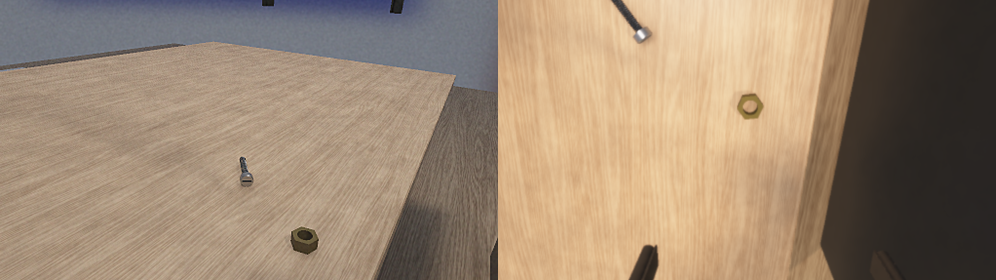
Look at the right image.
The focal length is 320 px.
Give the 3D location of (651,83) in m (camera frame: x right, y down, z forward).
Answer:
(-0.107, -0.064, 0.353)

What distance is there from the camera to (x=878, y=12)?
926 mm

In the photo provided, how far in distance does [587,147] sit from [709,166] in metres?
0.15

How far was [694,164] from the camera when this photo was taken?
389 millimetres

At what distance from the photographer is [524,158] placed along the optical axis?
0.38 m

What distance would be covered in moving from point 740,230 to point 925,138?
456mm

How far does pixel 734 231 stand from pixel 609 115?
215 mm

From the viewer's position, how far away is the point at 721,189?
0.40 metres

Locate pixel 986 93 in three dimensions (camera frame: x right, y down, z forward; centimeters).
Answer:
(37.0, -7.3, 52.4)

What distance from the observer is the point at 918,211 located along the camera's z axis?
67.2cm

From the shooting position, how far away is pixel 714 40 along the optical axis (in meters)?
0.34

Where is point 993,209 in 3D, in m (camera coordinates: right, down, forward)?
(0.359, 0.102, 0.494)

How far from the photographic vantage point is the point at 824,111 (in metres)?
1.11

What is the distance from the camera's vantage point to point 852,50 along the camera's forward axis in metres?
1.04

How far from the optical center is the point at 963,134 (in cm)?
56.5
